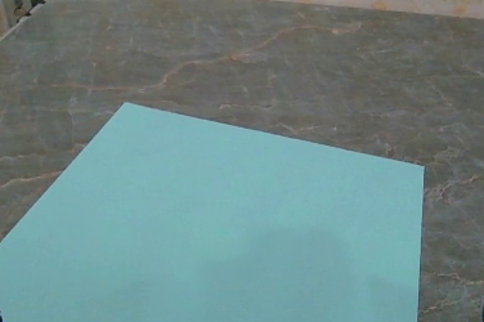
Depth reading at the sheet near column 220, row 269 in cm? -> 23.0 cm
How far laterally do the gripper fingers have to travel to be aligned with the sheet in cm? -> 0.6 cm left
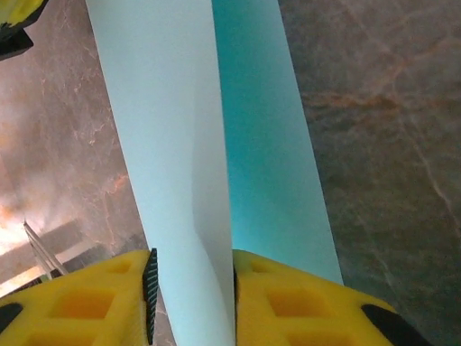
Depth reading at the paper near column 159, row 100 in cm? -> 12.8 cm
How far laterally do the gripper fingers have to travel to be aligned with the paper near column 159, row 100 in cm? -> 1.1 cm left
